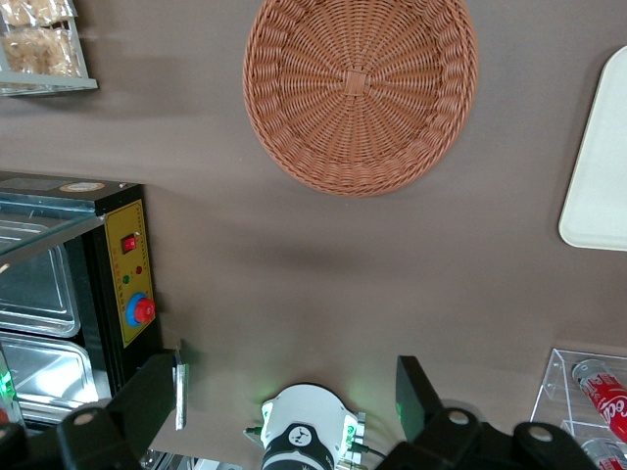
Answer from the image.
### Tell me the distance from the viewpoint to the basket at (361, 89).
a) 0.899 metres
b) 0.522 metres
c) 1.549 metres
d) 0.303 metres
b

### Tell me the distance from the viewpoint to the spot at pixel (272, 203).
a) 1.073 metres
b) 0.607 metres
b

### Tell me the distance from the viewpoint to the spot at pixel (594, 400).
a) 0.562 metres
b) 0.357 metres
a

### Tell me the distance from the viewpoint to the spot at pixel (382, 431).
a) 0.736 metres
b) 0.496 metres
a

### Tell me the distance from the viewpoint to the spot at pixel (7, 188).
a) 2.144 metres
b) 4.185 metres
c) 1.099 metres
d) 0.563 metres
d

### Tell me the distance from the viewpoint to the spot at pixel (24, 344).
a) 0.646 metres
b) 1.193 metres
a

